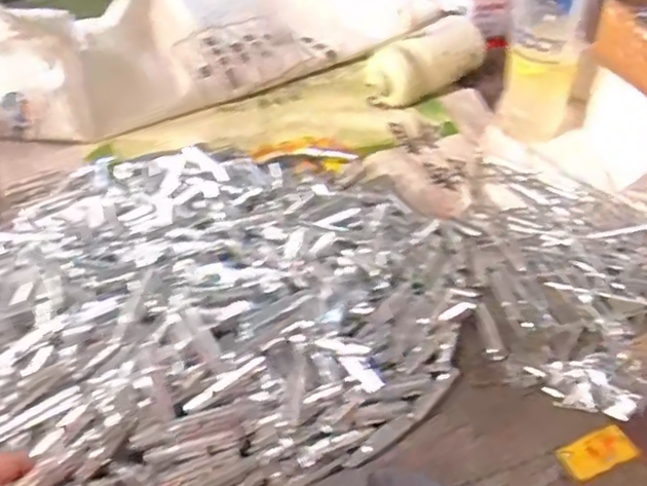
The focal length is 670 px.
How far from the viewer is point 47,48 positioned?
64.1 cm

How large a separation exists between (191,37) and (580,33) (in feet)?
1.337

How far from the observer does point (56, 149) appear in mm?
716

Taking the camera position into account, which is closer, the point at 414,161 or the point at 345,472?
the point at 345,472

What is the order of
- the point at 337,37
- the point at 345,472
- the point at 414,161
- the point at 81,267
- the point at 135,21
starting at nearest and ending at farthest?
the point at 345,472, the point at 81,267, the point at 414,161, the point at 135,21, the point at 337,37

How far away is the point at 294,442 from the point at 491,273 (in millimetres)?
217

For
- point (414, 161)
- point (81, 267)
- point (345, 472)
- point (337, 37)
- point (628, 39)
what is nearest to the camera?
point (345, 472)

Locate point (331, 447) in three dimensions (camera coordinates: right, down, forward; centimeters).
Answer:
(0.6, 12.1, 40.5)

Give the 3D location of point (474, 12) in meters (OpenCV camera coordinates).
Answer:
(0.191, -0.288, 0.820)

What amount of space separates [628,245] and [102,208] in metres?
0.427

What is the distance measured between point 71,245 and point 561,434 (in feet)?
1.173

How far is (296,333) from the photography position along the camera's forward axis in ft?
1.433

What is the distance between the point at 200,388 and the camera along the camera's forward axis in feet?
1.390

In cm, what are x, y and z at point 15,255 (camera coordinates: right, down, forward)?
(-22.8, 0.9, 53.8)

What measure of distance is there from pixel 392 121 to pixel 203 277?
0.340 metres

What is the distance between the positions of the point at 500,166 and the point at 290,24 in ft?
1.136

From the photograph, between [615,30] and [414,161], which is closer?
[615,30]

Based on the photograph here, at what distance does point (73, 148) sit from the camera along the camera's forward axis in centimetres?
71.6

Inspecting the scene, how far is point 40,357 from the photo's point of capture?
1.439 ft

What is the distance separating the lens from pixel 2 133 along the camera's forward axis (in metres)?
0.712

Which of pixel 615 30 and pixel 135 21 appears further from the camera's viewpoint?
pixel 135 21

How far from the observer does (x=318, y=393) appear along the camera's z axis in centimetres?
43.2

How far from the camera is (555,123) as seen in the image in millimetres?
713
